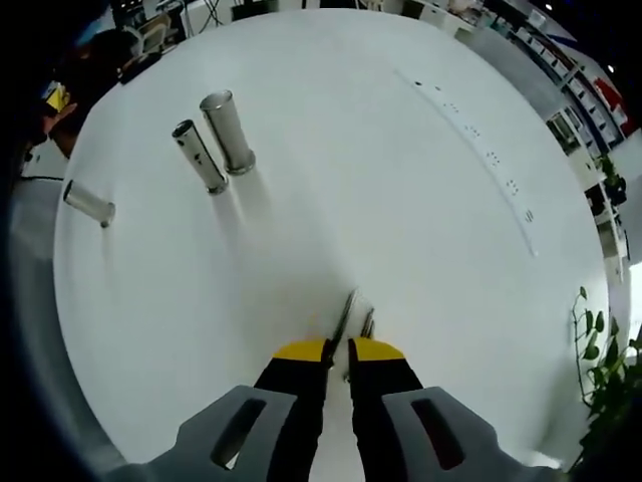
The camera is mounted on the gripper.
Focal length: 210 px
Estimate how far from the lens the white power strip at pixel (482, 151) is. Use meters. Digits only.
0.187

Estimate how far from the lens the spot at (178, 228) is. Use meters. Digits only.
0.127

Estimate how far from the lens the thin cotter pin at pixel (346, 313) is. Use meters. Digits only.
0.127

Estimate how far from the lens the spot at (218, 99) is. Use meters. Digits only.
0.085

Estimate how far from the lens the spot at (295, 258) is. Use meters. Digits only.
0.132

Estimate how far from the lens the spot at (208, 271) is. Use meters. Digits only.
0.123

